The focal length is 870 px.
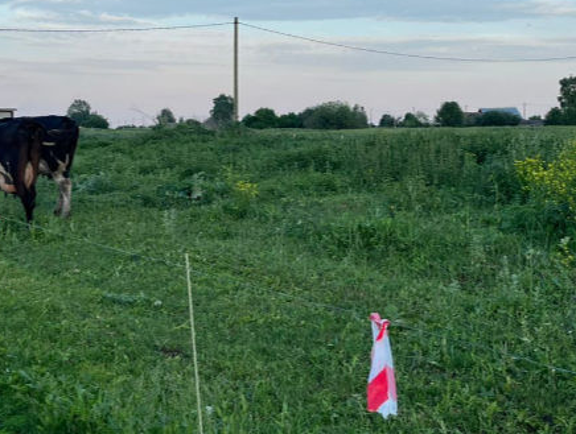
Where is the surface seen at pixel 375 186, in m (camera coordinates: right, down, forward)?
(1.81, -0.63, 17.83)

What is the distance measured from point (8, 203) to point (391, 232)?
9.10m

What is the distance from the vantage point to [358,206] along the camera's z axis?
15.5 metres

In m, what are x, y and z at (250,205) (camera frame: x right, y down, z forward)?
(-0.68, -0.23, 15.93)

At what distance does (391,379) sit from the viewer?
17.7 feet

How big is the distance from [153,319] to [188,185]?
9.66 m

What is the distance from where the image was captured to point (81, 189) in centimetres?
2042

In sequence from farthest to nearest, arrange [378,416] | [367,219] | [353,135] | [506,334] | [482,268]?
[353,135]
[367,219]
[482,268]
[506,334]
[378,416]

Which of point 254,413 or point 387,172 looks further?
point 387,172

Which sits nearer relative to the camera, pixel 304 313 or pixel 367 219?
pixel 304 313

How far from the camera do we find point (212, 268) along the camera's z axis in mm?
11319

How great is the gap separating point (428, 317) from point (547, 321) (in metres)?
1.17

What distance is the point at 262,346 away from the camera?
8096 mm

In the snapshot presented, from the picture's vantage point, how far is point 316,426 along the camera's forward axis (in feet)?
20.0

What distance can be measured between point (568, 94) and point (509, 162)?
26.6m

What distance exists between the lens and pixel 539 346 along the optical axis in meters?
7.59

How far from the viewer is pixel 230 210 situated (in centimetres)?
1587

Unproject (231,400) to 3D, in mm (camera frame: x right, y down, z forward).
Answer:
(-418, 1377, 6720)

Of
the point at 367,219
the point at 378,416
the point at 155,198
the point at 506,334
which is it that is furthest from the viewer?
the point at 155,198

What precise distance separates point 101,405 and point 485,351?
129 inches

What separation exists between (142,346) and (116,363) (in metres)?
0.57

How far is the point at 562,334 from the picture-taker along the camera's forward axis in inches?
308

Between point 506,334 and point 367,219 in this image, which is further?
point 367,219
